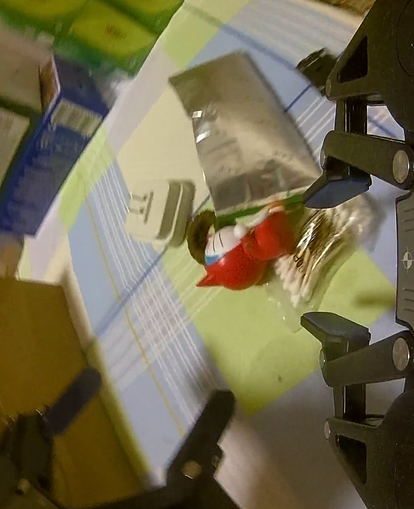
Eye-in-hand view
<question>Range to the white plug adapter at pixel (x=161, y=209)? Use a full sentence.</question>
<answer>In camera coordinates, the white plug adapter at pixel (x=161, y=209) has a depth of 0.277 meters.</answer>
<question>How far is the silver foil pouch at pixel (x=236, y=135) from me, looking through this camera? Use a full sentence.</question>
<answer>In camera coordinates, the silver foil pouch at pixel (x=236, y=135) has a depth of 0.215 meters.</answer>
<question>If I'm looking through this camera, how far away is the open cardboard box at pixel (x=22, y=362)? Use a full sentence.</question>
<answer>Looking through the camera, the open cardboard box at pixel (x=22, y=362) is about 0.304 meters away.</answer>
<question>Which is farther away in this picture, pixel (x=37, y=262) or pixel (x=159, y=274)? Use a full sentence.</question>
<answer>Of pixel (x=37, y=262) and pixel (x=159, y=274), the camera is farther from pixel (x=37, y=262).</answer>
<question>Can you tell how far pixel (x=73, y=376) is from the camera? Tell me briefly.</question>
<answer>The camera is separated from pixel (x=73, y=376) by 0.343 meters.</answer>
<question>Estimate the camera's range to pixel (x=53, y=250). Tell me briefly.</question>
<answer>The distance from the camera to pixel (x=53, y=250) is 0.471 meters.</answer>
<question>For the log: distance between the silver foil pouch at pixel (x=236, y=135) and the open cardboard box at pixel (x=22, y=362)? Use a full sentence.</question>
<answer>The distance from the silver foil pouch at pixel (x=236, y=135) to the open cardboard box at pixel (x=22, y=362) is 0.321 meters.</answer>
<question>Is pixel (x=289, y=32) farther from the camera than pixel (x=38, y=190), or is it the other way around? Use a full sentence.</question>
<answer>Measured from the camera, the farther of pixel (x=289, y=32) and pixel (x=38, y=190) is pixel (x=38, y=190).</answer>
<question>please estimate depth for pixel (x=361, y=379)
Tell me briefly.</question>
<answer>From the lens, pixel (x=361, y=379) is about 0.067 meters away.</answer>
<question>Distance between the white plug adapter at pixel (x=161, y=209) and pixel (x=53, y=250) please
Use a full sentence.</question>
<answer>Measured in 3D, the distance from the white plug adapter at pixel (x=161, y=209) to pixel (x=53, y=250) is 0.285 meters.</answer>
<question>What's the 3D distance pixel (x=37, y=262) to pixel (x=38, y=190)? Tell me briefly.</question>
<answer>The distance of pixel (x=37, y=262) from pixel (x=38, y=190) is about 0.127 meters.</answer>
